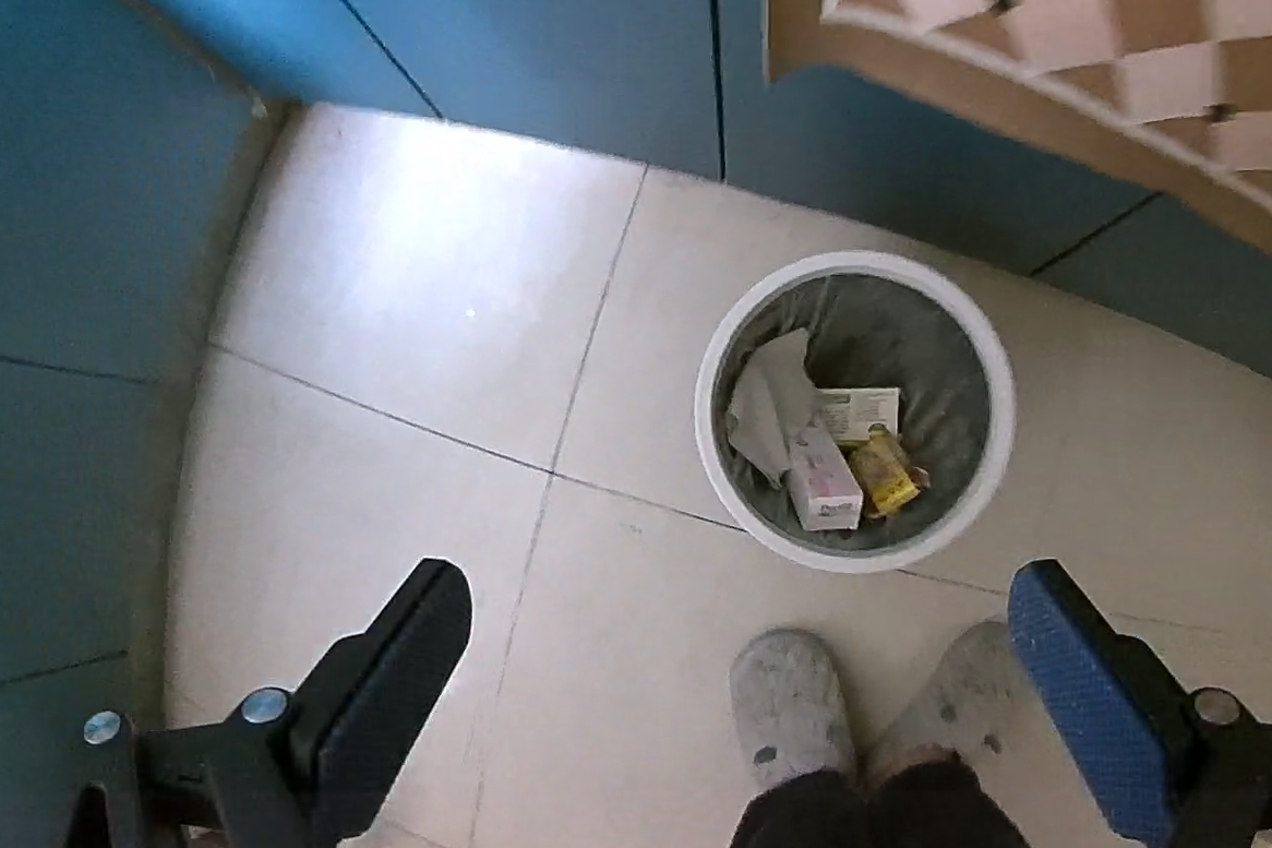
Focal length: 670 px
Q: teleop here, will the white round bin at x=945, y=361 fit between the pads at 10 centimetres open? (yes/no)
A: No
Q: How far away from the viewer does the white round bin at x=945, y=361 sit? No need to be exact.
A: Around 57 centimetres
